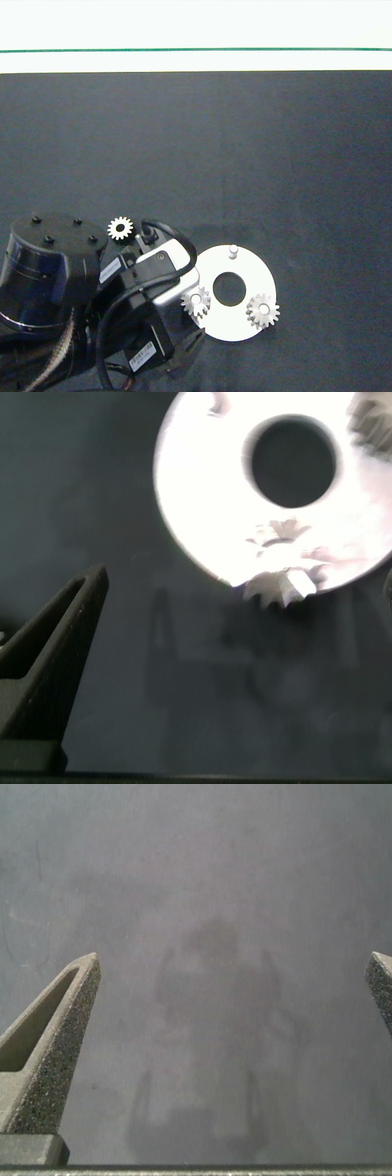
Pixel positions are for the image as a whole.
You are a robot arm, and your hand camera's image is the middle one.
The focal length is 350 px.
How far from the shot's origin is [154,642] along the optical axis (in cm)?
19.0

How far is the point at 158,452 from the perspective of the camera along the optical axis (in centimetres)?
19.3

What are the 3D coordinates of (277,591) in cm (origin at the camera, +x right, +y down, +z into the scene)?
(4.1, 0.2, 17.7)

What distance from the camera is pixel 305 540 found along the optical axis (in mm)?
174

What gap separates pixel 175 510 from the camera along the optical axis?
184mm

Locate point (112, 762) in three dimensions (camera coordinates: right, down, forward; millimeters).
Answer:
(-44, 93, 190)

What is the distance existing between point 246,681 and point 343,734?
0.056 meters

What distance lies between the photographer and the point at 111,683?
19.2 centimetres

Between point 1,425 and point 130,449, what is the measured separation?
0.078 m

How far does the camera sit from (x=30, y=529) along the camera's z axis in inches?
7.95

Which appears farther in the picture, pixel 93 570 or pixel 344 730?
pixel 344 730

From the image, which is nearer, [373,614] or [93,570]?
[93,570]

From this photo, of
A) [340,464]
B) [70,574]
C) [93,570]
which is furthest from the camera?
[70,574]

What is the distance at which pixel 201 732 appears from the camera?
0.604 ft

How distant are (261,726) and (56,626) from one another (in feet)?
0.410

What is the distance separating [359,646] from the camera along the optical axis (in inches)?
6.90

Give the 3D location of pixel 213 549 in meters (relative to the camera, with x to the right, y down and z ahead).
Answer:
(0.009, -0.020, 0.181)

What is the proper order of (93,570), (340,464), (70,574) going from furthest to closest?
(70,574), (340,464), (93,570)

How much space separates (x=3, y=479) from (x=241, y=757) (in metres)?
0.201

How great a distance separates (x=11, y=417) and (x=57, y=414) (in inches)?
1.08

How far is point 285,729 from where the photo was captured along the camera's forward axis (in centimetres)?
17.9

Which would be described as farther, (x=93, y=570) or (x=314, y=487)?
(x=314, y=487)
